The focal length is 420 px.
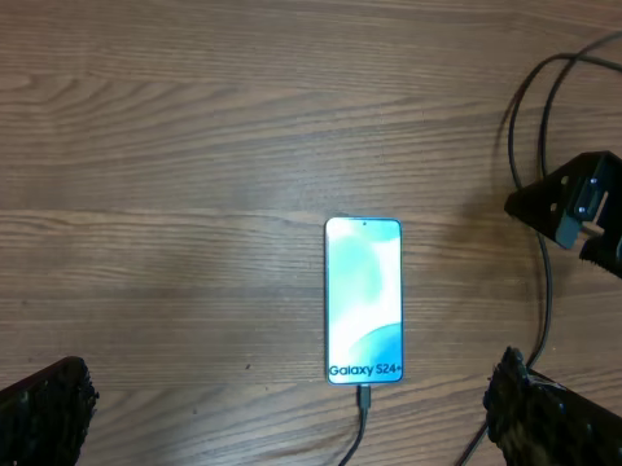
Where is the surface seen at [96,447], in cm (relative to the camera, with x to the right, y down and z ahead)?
(-18.9, 18.9, 36.2)

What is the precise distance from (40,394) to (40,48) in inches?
16.01

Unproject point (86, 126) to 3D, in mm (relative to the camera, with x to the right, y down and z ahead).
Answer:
(-205, -98, 376)

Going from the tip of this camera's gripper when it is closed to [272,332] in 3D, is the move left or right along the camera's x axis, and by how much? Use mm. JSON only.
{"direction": "left", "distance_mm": 32}

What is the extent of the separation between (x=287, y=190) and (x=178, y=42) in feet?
0.57

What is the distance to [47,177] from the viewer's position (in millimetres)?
367

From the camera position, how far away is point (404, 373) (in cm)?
41.6

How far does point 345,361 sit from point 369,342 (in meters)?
0.03

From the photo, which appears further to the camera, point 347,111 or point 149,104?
point 347,111

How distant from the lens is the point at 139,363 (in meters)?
0.37

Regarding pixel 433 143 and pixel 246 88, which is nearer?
pixel 246 88

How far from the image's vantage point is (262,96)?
1.334 ft

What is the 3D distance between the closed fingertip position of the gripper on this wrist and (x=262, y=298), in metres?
0.30

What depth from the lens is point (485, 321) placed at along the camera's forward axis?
435 mm

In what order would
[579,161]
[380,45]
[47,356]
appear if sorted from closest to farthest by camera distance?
[579,161], [47,356], [380,45]

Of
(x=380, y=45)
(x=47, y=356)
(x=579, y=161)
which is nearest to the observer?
(x=579, y=161)

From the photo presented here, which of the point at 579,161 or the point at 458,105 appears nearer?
the point at 579,161

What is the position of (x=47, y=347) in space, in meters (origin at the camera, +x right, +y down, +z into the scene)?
(-0.232, 0.101, 0.359)

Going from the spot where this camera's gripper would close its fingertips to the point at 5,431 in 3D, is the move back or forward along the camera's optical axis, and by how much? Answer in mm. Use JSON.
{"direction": "back", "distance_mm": 27}

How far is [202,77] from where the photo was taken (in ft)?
1.30

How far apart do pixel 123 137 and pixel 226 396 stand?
257mm

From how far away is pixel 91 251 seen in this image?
37.0 centimetres

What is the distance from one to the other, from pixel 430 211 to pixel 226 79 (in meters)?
0.24

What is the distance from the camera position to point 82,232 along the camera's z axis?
370mm

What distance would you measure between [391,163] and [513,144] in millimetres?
139

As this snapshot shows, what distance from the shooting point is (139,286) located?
376mm

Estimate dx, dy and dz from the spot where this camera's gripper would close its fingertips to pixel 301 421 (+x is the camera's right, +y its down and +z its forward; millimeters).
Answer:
(-5, 144, 301)
